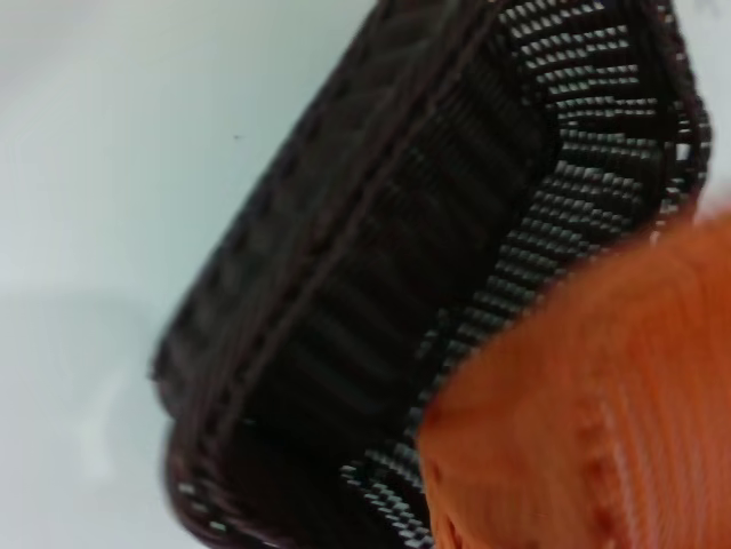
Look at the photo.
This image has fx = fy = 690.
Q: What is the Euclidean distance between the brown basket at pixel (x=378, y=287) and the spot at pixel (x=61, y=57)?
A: The estimated distance from the spot at pixel (x=61, y=57) to the brown basket at pixel (x=378, y=287) is 185 millimeters.
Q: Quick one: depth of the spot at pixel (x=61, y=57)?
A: The camera is separated from the spot at pixel (x=61, y=57) by 266 millimeters.
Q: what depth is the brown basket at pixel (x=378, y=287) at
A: In camera coordinates, the brown basket at pixel (x=378, y=287) has a depth of 374 millimeters.
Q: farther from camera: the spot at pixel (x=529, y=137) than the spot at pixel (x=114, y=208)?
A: yes
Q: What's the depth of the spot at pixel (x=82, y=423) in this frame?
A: The photo places the spot at pixel (x=82, y=423) at a depth of 301 millimeters.
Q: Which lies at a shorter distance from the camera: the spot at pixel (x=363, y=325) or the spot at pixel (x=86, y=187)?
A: Comparing how far the spot at pixel (x=363, y=325) and the spot at pixel (x=86, y=187) are from the camera, the nearer is the spot at pixel (x=86, y=187).
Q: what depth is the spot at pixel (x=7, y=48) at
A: The distance between the lens and the spot at pixel (x=7, y=48) is 255 millimeters.
